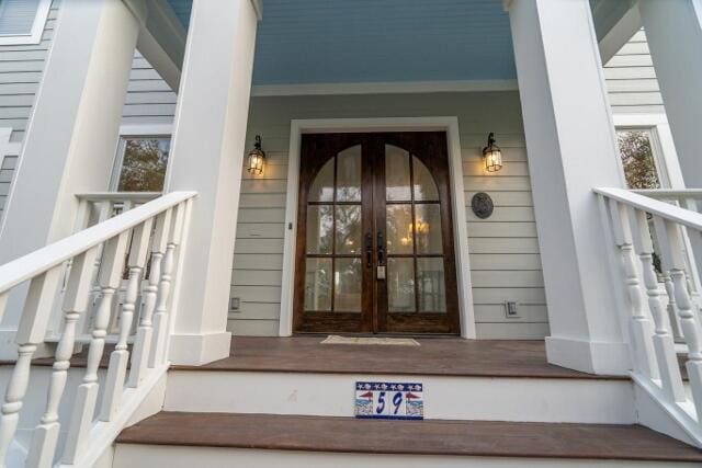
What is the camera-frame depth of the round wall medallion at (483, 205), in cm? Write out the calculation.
Edges: (482, 191), (482, 219)
Real size parallel to the image plane ≈ 26.3 cm
Size in the image = 219 - 191 = 28 px
Focal length ≈ 320 px
Depth = focal length · real size / size in the image = 320 · 26.3 / 28 = 300.6 cm
